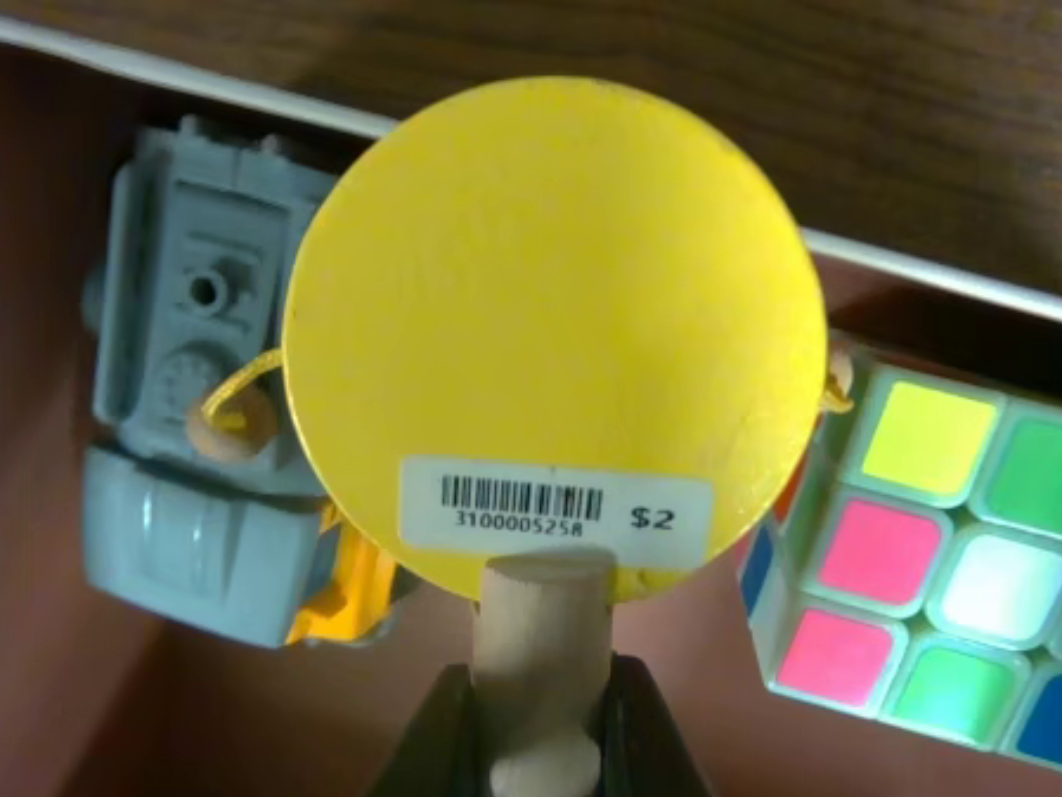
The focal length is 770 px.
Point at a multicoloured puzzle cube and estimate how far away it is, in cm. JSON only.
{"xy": [992, 554], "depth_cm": 11.7}
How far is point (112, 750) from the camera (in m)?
0.195
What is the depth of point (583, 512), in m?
0.076
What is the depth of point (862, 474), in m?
0.118
